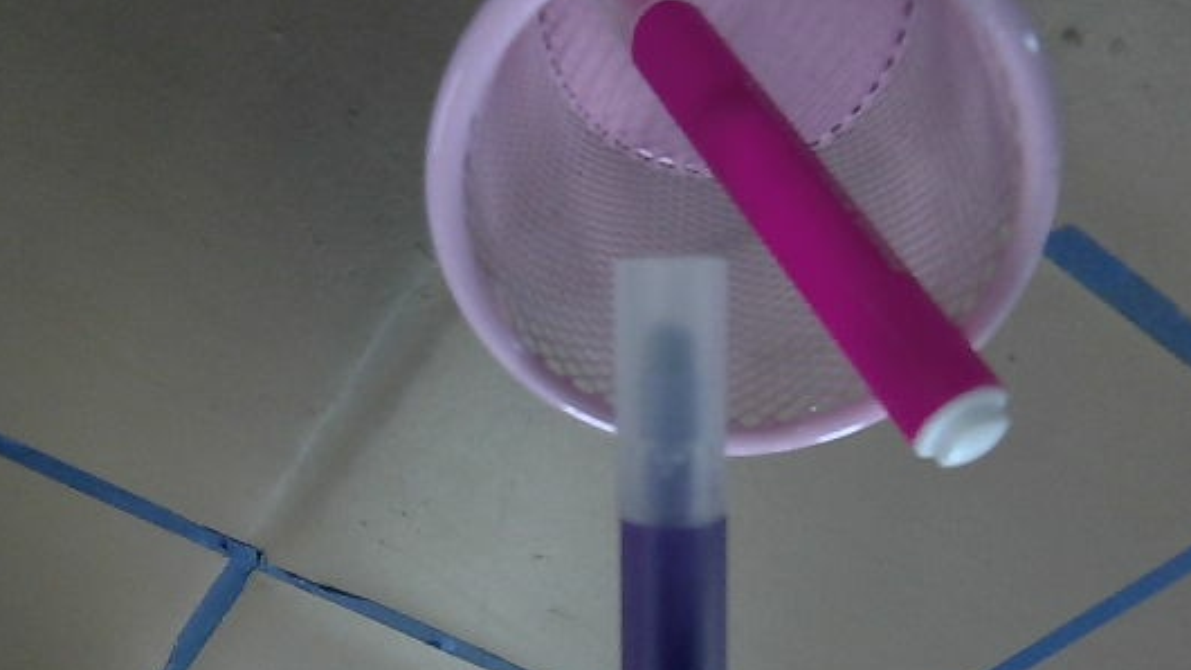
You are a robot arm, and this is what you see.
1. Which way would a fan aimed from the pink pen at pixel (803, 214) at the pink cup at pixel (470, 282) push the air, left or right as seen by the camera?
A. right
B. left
B.
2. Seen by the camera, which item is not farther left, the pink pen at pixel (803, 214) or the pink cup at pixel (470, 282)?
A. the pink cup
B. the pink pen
B.
